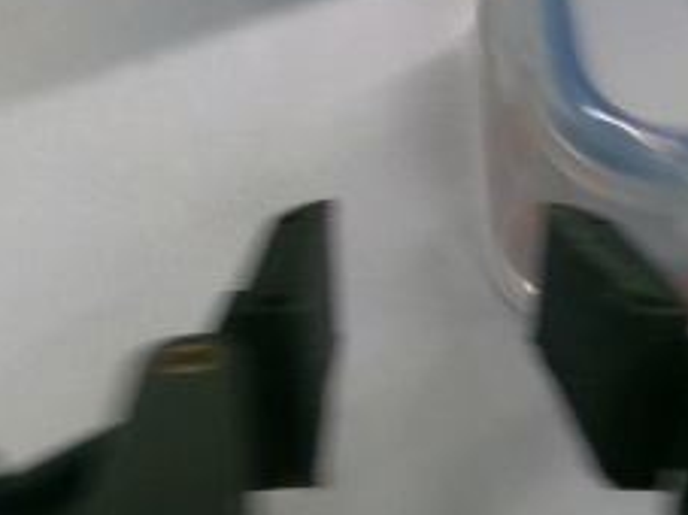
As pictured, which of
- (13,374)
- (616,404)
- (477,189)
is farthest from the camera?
(477,189)

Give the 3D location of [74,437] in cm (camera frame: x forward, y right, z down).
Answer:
(13.5, -5.4, 3.6)

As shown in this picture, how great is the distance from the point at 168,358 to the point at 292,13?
5.89 inches

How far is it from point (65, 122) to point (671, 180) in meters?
0.146

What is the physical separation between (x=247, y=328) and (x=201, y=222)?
8.4cm

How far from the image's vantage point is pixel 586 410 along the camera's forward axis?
8.7 cm

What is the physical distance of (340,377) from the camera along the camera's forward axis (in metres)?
0.142

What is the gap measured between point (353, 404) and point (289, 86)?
0.093 meters

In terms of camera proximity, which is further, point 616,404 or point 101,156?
point 101,156

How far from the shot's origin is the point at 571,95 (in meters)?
0.108

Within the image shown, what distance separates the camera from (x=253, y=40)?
7.65 inches

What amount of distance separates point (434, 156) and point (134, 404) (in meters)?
0.122

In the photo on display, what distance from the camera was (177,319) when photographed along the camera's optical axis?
0.487ft

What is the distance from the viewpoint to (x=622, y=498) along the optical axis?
0.427ft

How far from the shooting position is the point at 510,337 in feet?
0.486

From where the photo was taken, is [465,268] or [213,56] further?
[213,56]

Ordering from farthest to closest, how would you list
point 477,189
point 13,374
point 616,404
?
point 477,189, point 13,374, point 616,404

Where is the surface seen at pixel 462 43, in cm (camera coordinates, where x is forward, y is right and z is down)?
(19.6, 3.6, -6.4)

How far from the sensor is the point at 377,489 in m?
0.131

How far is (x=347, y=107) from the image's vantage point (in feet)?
0.597

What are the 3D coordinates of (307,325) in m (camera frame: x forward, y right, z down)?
(0.083, -0.004, 0.009)

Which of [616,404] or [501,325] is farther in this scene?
[501,325]

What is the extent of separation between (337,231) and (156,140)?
0.054m
